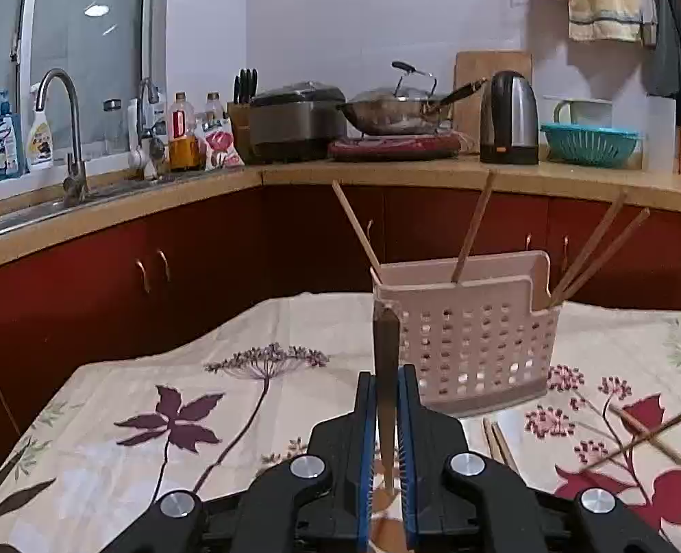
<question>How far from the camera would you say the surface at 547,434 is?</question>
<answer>It's 34.9 centimetres away.</answer>
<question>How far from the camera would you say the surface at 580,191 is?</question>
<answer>It's 68.7 centimetres away.</answer>
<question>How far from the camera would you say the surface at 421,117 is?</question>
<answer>It's 105.3 centimetres away.</answer>
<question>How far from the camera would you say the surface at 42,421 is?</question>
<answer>It's 39.7 centimetres away.</answer>
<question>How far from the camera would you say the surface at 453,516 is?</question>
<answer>It's 6.4 centimetres away.</answer>
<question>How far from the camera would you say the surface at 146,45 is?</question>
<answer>It's 134.9 centimetres away.</answer>
